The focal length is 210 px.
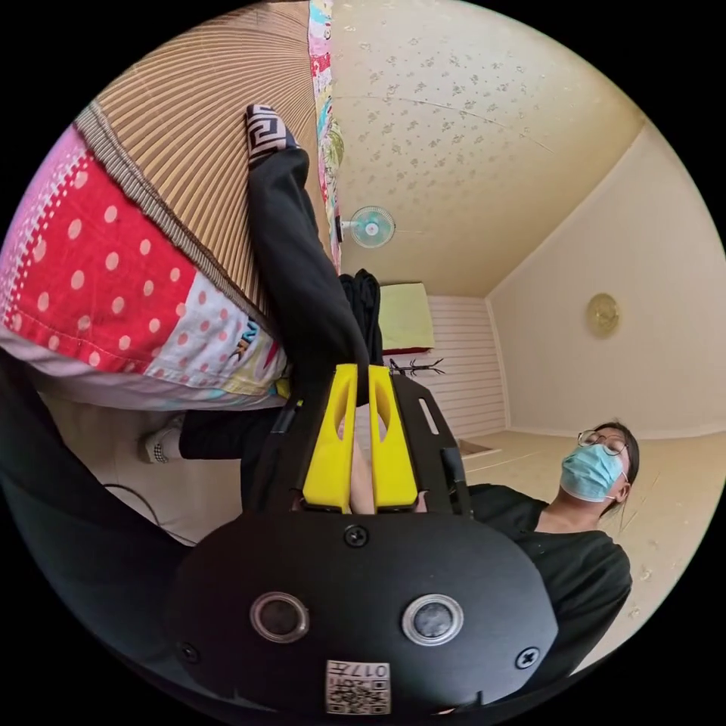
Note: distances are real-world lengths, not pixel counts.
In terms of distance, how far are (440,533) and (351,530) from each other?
2.4cm

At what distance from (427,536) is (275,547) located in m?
0.041

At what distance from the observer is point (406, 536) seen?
0.046 m

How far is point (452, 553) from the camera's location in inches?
1.62

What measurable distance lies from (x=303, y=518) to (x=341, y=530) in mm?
11

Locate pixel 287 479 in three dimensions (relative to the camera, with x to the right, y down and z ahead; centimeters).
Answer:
(-2.7, 3.7, 6.5)

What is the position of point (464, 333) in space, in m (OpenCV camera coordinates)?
(1.462, -0.573, 2.969)

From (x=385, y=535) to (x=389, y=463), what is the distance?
28mm

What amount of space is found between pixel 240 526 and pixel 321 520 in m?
0.025

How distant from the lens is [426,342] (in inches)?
106.22

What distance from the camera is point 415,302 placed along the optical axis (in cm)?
267.2

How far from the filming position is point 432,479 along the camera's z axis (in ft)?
0.217

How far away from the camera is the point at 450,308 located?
2.984 metres

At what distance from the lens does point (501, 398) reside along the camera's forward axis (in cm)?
290.4

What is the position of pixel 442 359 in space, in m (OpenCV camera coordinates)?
(1.072, -0.167, 2.905)

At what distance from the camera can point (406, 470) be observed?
0.070 metres

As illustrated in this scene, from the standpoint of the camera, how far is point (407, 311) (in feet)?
8.746

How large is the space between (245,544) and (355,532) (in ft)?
0.104
